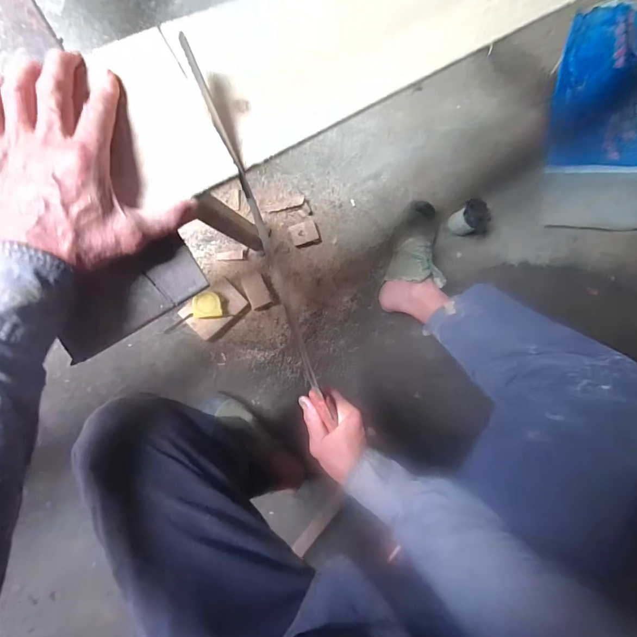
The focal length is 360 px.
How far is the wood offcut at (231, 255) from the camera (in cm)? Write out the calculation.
Edge pixels: (216, 256), (247, 254)
Actual span ≈ 6.8 cm
Span in the image = sqrt((247 - 216)^2 + (256 - 254)^2) = 31 px
Distance = focal length * actual span / span in the image = 360 * 6.8 / 31 = 79.0 cm
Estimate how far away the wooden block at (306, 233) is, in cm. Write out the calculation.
Edge pixels: (290, 239), (318, 229)
Actual span ≈ 6.4 cm
Span in the image = sqrt((318 - 290)^2 + (239 - 229)^2) = 30 px
Distance = focal length * actual span / span in the image = 360 * 6.4 / 30 = 76.8 cm
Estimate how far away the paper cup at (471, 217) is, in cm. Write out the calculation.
Edge pixels: (447, 220), (491, 220)
Actual span ≈ 9.7 cm
Span in the image = 491 - 447 = 44 px
Distance = focal length * actual span / span in the image = 360 * 9.7 / 44 = 79.4 cm
